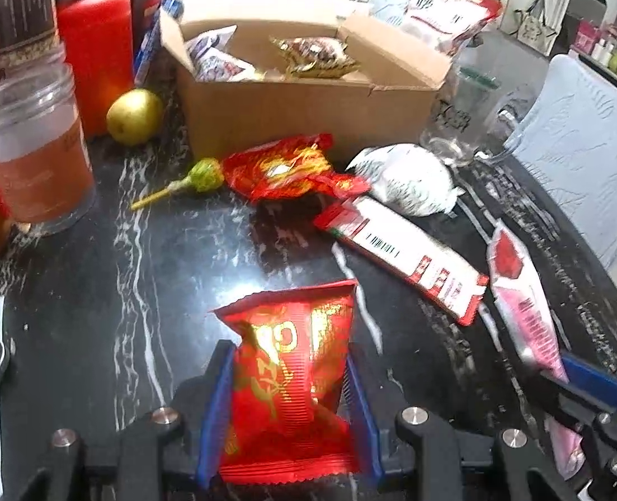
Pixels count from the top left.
The depth of point (493, 163) is 411 millimetres.
The depth of point (346, 248) is 251 millimetres.
The depth of point (194, 259) is 221 millimetres.
The depth of point (269, 105) is 249 millimetres.
The depth of point (124, 311) is 184 millimetres.
